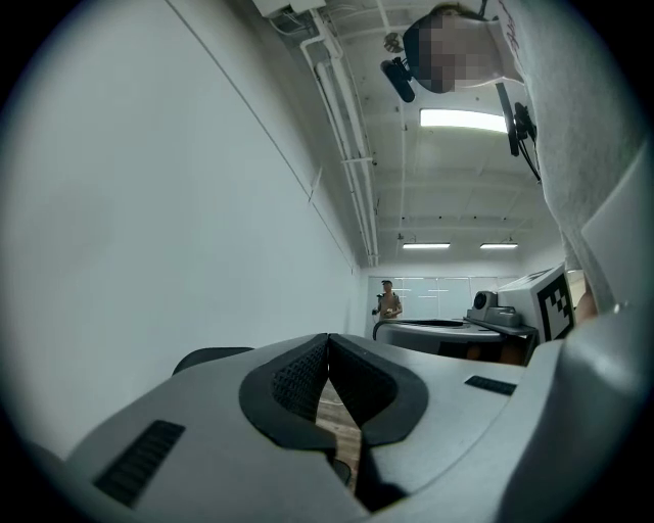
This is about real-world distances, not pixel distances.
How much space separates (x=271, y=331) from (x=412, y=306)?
3928 millimetres

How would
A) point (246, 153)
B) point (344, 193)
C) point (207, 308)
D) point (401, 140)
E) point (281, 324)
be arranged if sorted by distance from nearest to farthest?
point (207, 308)
point (246, 153)
point (281, 324)
point (401, 140)
point (344, 193)

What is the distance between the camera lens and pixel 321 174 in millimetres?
1843

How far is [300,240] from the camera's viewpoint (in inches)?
55.72

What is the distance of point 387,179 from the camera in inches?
109.40

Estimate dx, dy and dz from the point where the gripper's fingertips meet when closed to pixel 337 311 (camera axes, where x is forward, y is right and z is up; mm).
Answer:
(2310, 180, -779)

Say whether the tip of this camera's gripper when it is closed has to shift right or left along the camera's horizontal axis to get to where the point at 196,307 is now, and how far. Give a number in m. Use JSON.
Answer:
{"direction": "left", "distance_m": 0.571}

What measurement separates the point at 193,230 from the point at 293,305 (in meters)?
0.953

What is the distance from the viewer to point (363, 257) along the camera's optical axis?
4.477m

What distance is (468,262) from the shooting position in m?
3.485

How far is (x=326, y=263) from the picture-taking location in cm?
198.9

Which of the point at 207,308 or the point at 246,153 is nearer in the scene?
the point at 207,308

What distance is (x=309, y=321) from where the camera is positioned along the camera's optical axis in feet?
4.999

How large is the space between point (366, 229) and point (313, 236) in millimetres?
1552

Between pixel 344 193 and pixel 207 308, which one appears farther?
pixel 344 193

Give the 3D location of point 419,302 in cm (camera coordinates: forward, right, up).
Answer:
(370.3, 251.4, -116.3)

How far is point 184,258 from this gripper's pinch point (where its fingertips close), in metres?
0.709

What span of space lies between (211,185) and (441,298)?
16.002 feet

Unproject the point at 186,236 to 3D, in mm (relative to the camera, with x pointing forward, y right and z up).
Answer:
(509, -582, 98)

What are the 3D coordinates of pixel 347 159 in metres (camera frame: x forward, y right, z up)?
(1.614, 0.256, 1.177)

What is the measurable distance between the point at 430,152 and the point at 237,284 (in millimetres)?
3264

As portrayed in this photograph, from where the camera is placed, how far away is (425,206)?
3.179 metres

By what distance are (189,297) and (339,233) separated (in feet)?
7.485

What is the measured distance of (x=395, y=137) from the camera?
1955 millimetres

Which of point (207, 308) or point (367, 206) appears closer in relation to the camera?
point (207, 308)

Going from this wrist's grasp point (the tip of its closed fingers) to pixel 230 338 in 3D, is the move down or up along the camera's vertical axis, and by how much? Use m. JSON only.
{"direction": "down", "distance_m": 0.364}

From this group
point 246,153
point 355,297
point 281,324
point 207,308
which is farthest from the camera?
point 355,297
